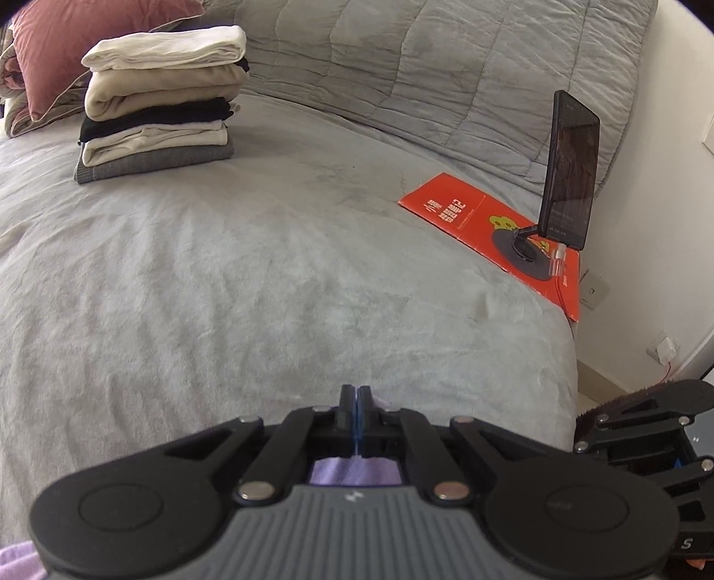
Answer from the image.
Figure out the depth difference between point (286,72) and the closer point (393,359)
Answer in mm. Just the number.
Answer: 353
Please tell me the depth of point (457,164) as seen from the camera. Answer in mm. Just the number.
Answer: 469
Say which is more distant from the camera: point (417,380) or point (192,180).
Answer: point (192,180)
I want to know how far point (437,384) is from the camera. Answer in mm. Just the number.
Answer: 179
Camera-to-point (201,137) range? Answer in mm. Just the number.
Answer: 307
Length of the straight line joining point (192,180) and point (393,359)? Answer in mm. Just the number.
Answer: 273
